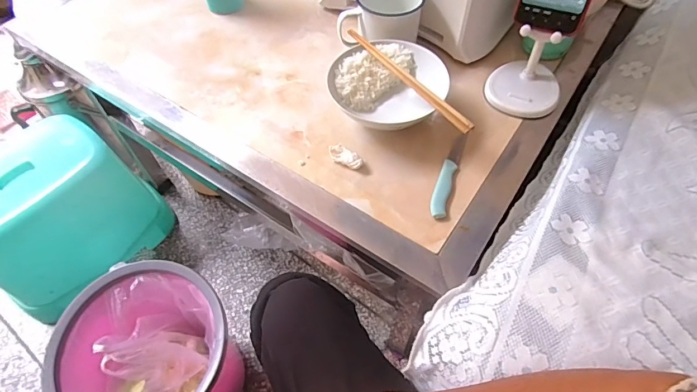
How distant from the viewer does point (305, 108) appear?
0.594m

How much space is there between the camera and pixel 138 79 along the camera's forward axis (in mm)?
640

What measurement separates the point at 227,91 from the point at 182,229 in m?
0.596

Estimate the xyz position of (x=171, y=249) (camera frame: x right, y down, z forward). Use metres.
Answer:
(-0.453, 0.138, 1.063)

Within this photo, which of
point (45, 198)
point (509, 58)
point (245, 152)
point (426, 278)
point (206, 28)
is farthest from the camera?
point (45, 198)

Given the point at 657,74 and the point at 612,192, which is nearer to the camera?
the point at 612,192

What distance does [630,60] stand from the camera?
0.626 meters

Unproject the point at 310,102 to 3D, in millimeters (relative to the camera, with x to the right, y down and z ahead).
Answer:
(-55, -135, 599)

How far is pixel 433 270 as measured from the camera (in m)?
0.453

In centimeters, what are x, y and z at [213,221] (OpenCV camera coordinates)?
(-36.1, 6.8, 110.8)

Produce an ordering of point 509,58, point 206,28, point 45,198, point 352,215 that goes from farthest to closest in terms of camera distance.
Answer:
point 45,198 → point 206,28 → point 509,58 → point 352,215

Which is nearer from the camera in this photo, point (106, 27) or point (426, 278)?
point (426, 278)

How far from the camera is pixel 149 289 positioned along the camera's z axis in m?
0.708

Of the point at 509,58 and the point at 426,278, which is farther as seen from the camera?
the point at 509,58

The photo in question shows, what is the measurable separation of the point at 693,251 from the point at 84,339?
84.4 centimetres

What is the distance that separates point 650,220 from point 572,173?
94 millimetres

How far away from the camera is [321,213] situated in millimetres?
497

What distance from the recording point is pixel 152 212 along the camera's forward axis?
1.041 meters

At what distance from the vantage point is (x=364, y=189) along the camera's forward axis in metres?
0.513

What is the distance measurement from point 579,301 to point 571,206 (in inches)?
4.70

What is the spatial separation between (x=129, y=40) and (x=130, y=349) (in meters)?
0.501

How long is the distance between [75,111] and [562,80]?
3.350ft

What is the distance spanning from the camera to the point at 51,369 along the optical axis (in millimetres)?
628
